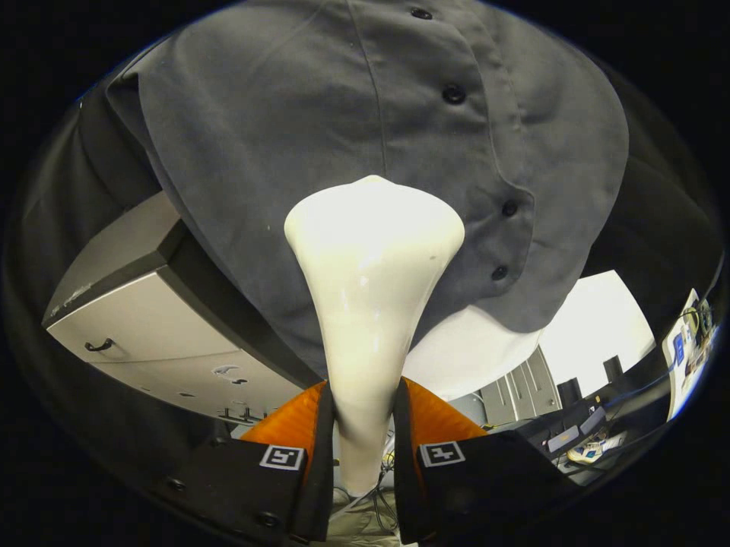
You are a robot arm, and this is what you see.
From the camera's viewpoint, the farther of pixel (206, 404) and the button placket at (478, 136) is pixel (206, 404).
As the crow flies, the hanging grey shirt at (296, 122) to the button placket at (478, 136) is 10.6 centimeters.
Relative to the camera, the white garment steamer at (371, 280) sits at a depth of 12.1 centimeters.
